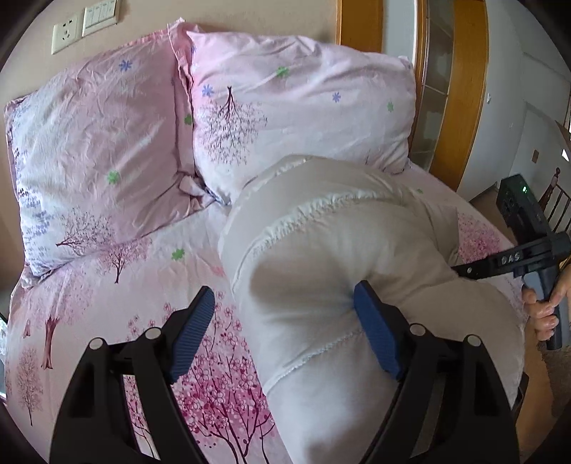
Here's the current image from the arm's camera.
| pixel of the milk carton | not in view |
| point <460, 169> z distance from camera | 43.0 inches |
| pixel of the blossom-print bed | <106, 278> |
